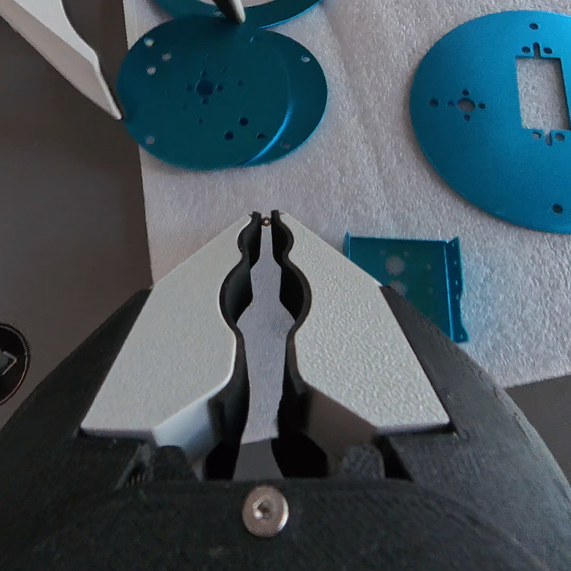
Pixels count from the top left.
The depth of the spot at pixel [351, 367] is 77 millimetres.
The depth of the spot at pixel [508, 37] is 180 millimetres.
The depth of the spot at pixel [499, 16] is 183 millimetres.
